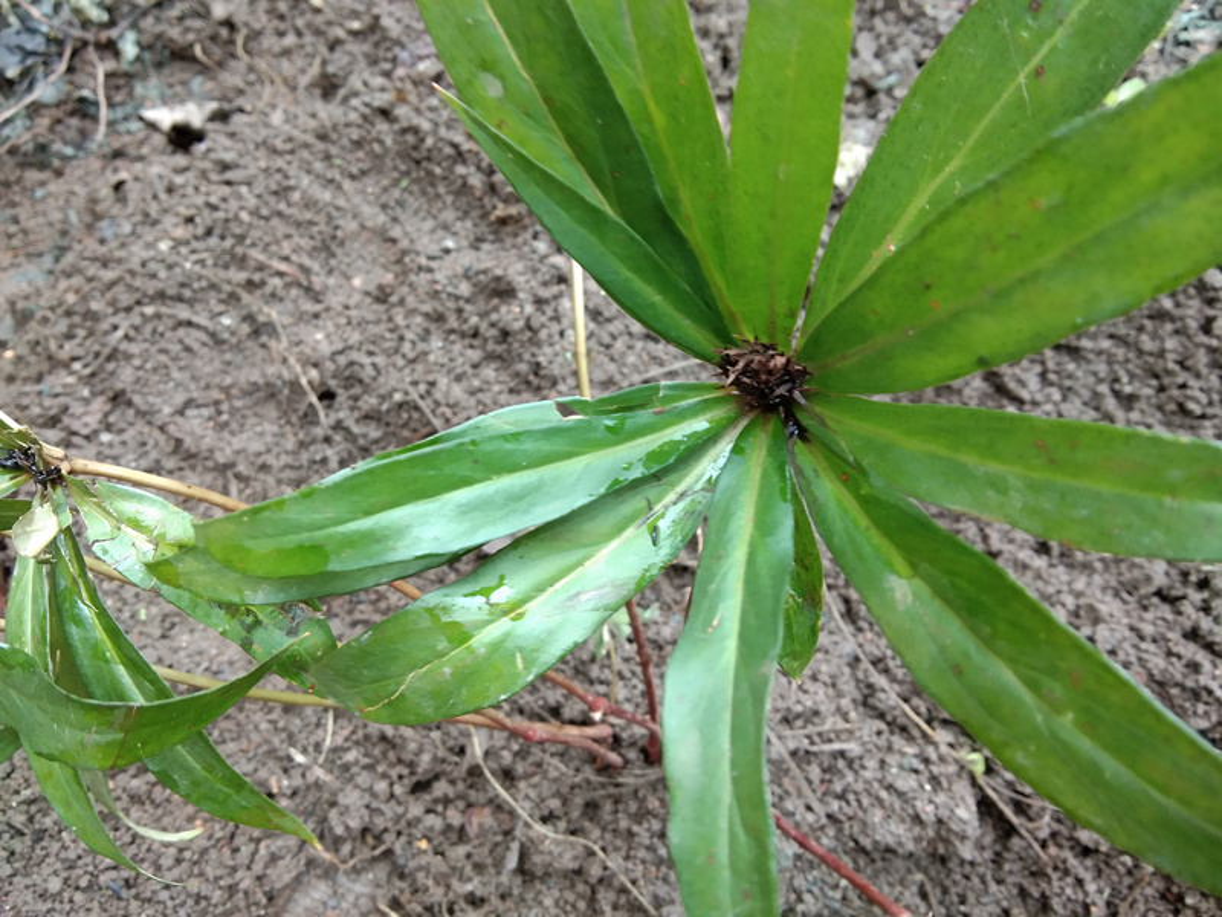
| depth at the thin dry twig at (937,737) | 19.2 centimeters |
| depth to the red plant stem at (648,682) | 17.5 centimeters |
